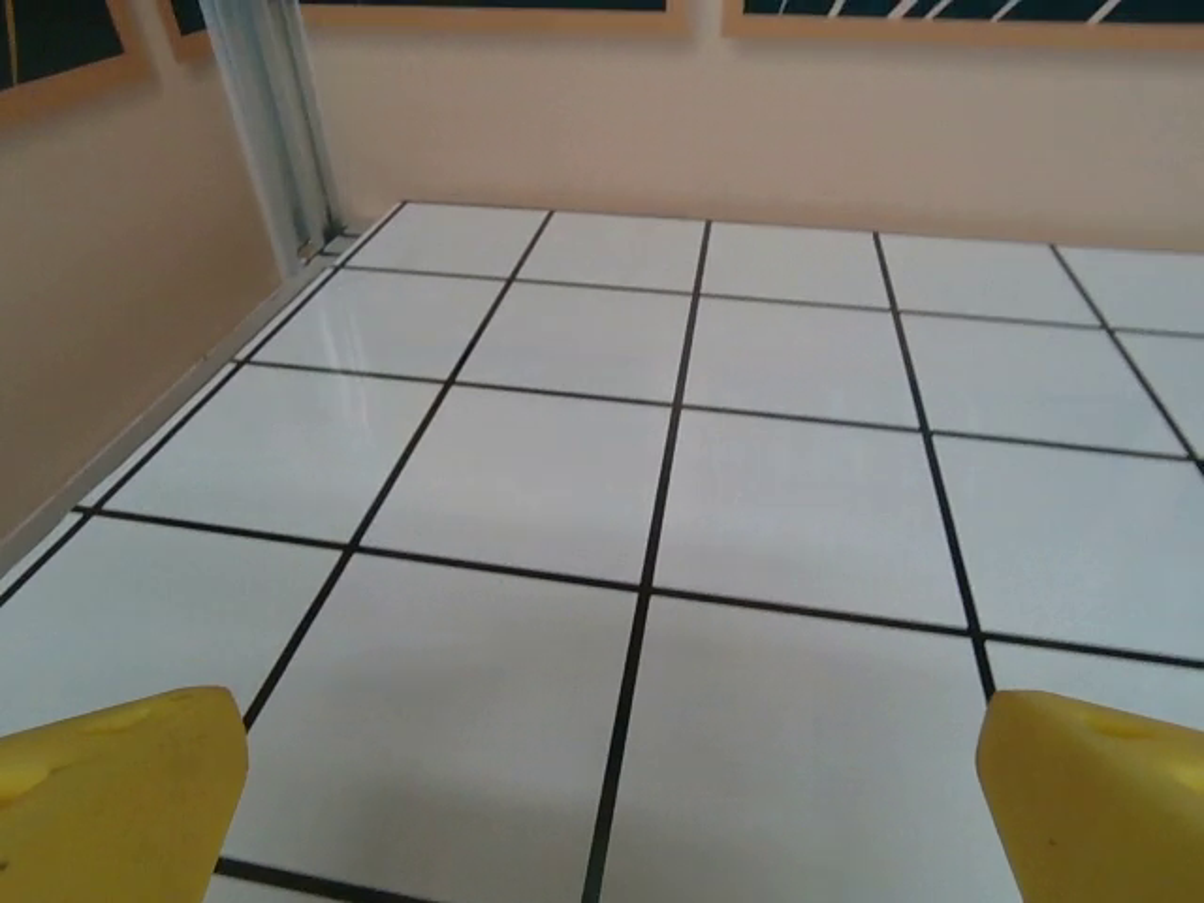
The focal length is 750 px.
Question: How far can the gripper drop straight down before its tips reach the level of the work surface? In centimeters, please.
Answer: 9.6 centimeters

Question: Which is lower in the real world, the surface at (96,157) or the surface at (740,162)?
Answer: the surface at (740,162)

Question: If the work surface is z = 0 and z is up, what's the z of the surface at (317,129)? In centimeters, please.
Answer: 4.3 centimeters

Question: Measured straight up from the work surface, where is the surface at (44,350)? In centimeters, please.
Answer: 1.9 centimeters

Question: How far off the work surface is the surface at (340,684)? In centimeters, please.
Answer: 0.0 centimeters

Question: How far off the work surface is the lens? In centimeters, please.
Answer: 18.2 centimeters

